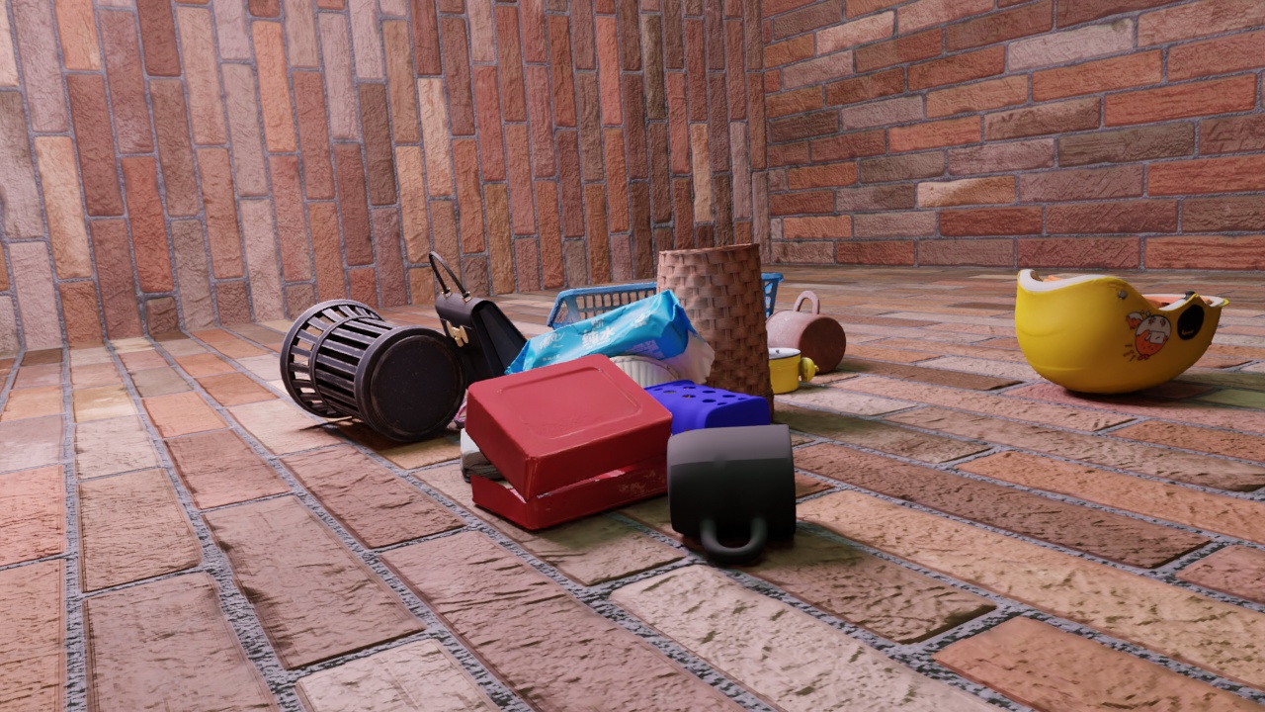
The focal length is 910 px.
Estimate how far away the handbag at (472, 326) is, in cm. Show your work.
Edges: (432, 251), (485, 379)
Physical size ~ 17.2 cm
Size in pixels = sqrt((485 - 432)**2 + (379 - 251)**2) = 139 px
Distance = focal length * physical size / size in pixels = 910 * 17.2 / 139 = 112.6 cm
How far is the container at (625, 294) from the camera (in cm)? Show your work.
Edges: (552, 307), (776, 294)
Physical size ~ 37.4 cm
Size in pixels = sqrt((776 - 552)**2 + (307 - 294)**2) = 224 px
Distance = focal length * physical size / size in pixels = 910 * 37.4 / 224 = 151.9 cm
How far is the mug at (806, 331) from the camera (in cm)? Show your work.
Edges: (783, 310), (831, 371)
Physical size ~ 11.9 cm
Size in pixels = sqrt((831 - 783)**2 + (371 - 310)**2) = 78 px
Distance = focal length * physical size / size in pixels = 910 * 11.9 / 78 = 138.8 cm
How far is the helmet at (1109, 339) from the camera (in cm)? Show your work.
Edges: (1014, 321), (1214, 336)
Physical size ~ 24.3 cm
Size in pixels = sqrt((1214 - 1014)**2 + (336 - 321)**2) = 201 px
Distance = focal length * physical size / size in pixels = 910 * 24.3 / 201 = 110.0 cm
